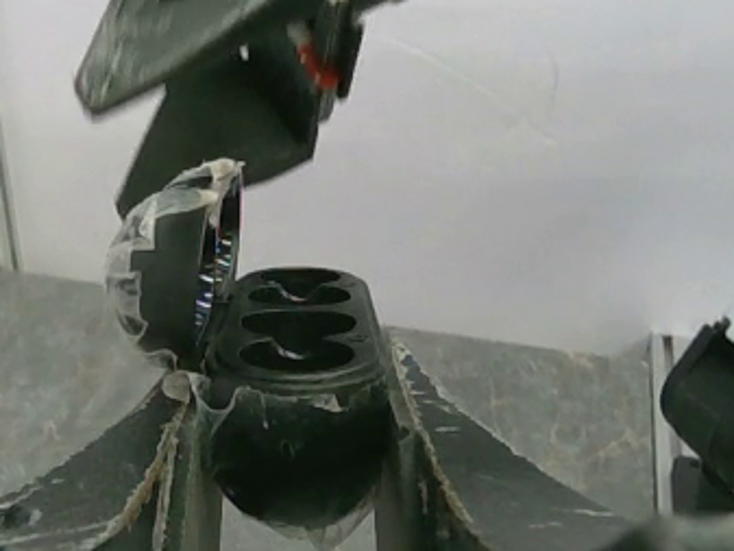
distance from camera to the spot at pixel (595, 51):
74 cm
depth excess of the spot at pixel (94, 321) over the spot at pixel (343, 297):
69 cm
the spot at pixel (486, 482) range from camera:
9 cm
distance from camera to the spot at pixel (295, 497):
8 cm
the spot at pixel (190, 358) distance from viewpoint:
13 cm
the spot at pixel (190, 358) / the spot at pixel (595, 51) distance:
68 cm
